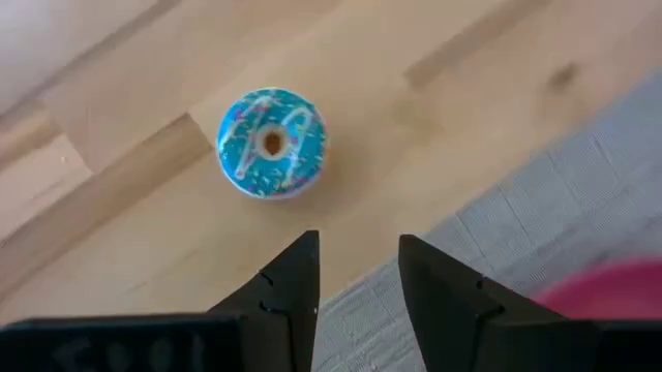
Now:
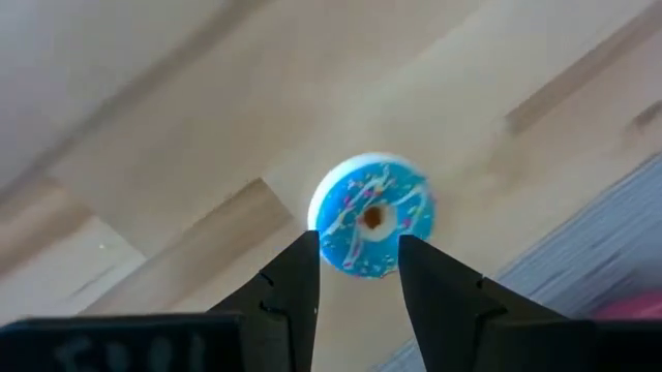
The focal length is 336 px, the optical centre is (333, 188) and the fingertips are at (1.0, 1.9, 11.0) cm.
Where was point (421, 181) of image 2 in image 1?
[309, 102]
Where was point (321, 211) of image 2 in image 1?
[224, 128]
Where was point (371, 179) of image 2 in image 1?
[259, 96]
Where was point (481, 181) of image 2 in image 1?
[392, 129]
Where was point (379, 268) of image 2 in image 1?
[268, 180]
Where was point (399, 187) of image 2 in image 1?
[284, 106]
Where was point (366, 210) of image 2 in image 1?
[264, 133]
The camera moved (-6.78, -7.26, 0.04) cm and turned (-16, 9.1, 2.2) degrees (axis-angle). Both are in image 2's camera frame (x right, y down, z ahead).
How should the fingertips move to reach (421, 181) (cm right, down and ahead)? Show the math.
In image 1: (309, 102)
Lens distortion: small
Corrected for the turn = (309, 102) rotated by (16, -9.1, -2.2) degrees = (242, -11)
Parallax in y = -11 - 181 = -192 px
Pixels from centre = -11 - 188 = -199 px
Depth = (focal length * move down - pixels from centre * move ahead) / parallax = (336 * (-7.26) - (-199) * 0.04) / (-192) = (-2439.36 - (-7.96)) / (-192) = -2431.4 / (-192) = 12.7 cm
Right of the camera = (x - centre x) * depth / focal length = (421 - 333) * 12.7 / 336 = 3.3 cm
Down from the camera = (y - centre y) * depth / focal length = (181 - 188) * 12.7 / 336 = -0.3 cm
From the fingertips = (right, down, depth) - fingertips = (3.3, -0.3, 12.7) - (1.0, 1.9, 11.0) = (2.3, -2.2, 1.7) cm
Between the fingers? no
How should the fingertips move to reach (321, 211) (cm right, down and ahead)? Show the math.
In image 1: (224, 128)
Lens distortion: small
Corrected for the turn = (224, 128) rotated by (16, -9.1, -2.2) degrees = (142, 21)
Parallax in y = 21 - 211 = -190 px
Pixels from centre = 21 - 188 = -167 px
Depth = (focal length * move down - pixels from centre * move ahead) / parallax = (336 * (-7.26) - (-167) * 0.04) / (-190) = (-2439.36 - (-6.68)) / (-190) = -2432.68 / (-190) = 12.8 cm
Right of the camera = (x - centre x) * depth / focal length = (321 - 333) * 12.8 / 336 = -0.5 cm
Down from the camera = (y - centre y) * depth / focal length = (211 - 188) * 12.8 / 336 = 0.9 cm
From the fingertips = (right, down, depth) - fingertips = (-0.5, 0.9, 12.8) - (1.0, 1.9, 11.0) = (-1.5, -1.0, 1.8) cm
Between the fingers? no
